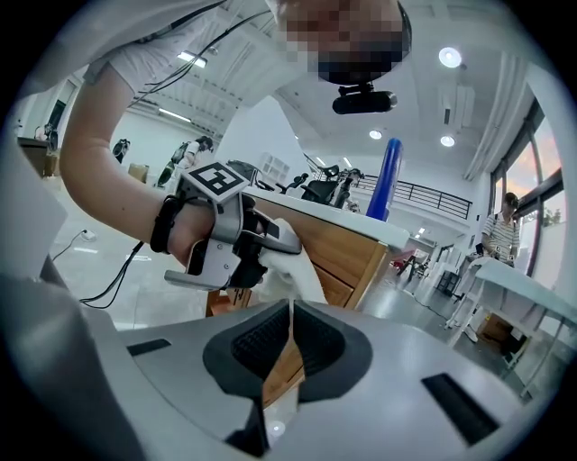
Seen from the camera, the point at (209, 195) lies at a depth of 0.130 meters.
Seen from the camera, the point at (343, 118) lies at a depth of 5.603 meters.
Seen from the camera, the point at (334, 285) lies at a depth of 0.211 meters.
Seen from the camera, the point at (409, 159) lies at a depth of 5.257 meters.
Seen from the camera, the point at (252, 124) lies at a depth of 3.054 meters.
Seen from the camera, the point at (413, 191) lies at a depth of 5.051 meters.
